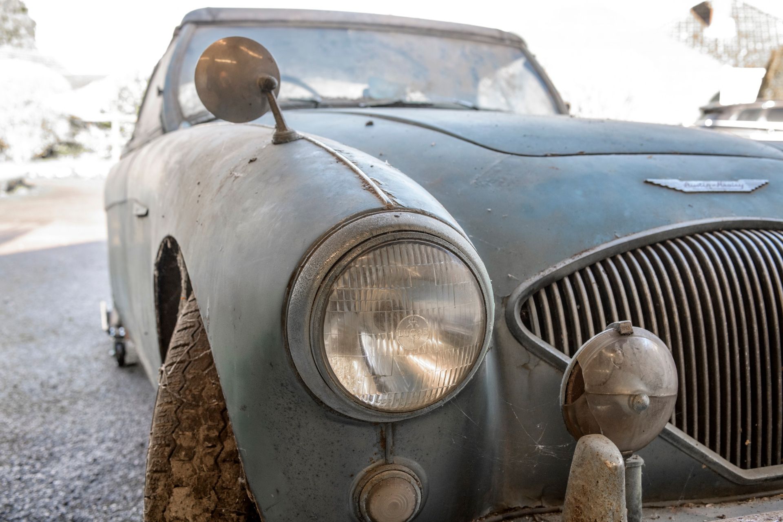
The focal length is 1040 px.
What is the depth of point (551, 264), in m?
1.181
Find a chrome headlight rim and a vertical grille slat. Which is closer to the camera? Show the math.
Chrome headlight rim: at (320, 287), depth ~ 100.4 cm
Vertical grille slat: at (755, 338), depth ~ 120.9 cm
Comparison: 100.4 < 120.9
Answer: chrome headlight rim
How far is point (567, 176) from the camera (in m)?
1.281
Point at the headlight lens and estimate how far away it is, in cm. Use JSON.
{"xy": [402, 325], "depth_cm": 101.1}
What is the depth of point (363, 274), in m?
1.009
